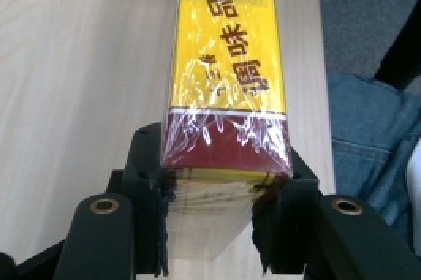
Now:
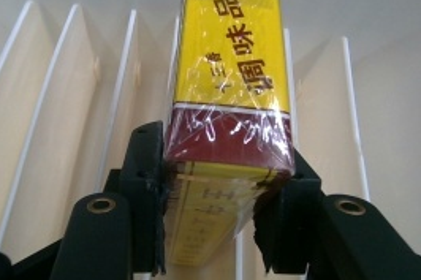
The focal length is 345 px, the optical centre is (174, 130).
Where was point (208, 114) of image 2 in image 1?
moved
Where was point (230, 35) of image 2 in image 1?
moved
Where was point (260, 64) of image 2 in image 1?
moved
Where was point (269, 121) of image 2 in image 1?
moved
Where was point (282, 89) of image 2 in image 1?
moved
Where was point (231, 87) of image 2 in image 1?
moved
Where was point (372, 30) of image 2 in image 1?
out of view
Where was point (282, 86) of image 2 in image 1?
moved
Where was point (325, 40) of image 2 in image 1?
out of view
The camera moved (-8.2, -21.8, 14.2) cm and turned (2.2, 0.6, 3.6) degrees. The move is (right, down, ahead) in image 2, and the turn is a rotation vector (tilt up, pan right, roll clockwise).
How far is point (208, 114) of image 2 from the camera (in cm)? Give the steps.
Same point in image 1: it moved, so can't triangulate
Estimated depth ≈ 7.5 cm
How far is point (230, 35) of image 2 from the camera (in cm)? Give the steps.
Same point in image 1: it moved, so can't triangulate
Estimated depth ≈ 8.2 cm
